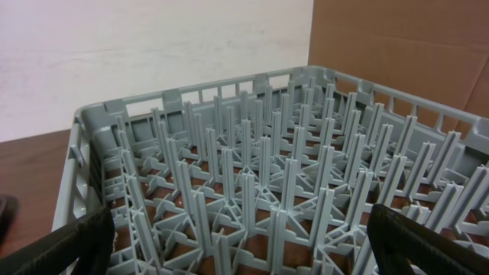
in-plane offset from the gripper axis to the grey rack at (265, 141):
right by 3 cm, then down by 6 cm
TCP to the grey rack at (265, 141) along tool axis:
21 cm
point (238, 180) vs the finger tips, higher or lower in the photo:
higher
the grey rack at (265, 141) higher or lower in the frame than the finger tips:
higher
